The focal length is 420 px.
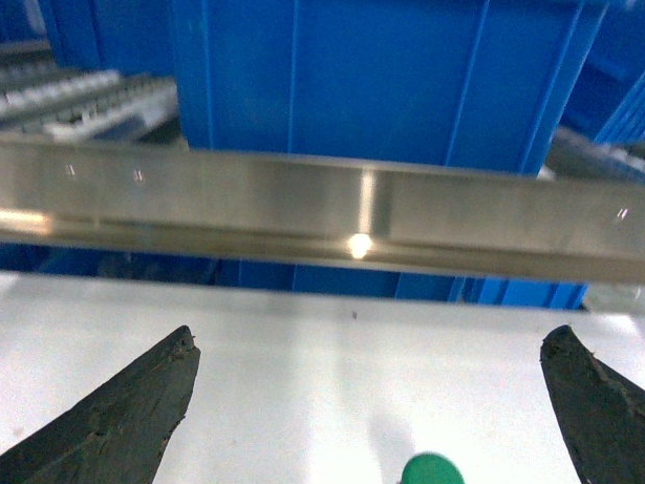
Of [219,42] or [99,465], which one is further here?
[219,42]

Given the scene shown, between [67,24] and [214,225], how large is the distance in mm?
640

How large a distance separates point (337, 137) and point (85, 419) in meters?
0.306

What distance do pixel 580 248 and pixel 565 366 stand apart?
0.335 meters

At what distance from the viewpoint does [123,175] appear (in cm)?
34.4

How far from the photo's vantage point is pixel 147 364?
0.283 feet

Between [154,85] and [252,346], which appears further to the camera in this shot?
[154,85]

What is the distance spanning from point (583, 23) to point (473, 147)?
4.40 inches

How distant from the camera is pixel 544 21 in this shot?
29.8cm

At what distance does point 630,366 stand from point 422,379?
8.65 inches

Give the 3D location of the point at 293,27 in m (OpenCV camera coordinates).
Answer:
(-0.021, -0.154, 0.305)

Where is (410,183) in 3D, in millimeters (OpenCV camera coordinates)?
(70, -47, 337)

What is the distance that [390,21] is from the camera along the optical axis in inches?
11.84

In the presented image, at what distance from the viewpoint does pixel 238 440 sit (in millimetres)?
331

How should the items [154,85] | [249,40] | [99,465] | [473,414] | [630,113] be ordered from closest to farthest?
[99,465] → [249,40] → [473,414] → [630,113] → [154,85]

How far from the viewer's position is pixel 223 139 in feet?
1.156

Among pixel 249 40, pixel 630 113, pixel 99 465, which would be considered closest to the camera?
pixel 99 465

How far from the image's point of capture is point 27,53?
0.846 m

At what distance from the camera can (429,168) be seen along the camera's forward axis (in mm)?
333

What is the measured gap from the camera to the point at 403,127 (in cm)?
34.3

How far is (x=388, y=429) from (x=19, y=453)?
321 mm

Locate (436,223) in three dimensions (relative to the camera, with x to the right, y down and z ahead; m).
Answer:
(0.097, -0.016, 0.358)

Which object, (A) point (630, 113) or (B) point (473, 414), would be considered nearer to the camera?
(B) point (473, 414)
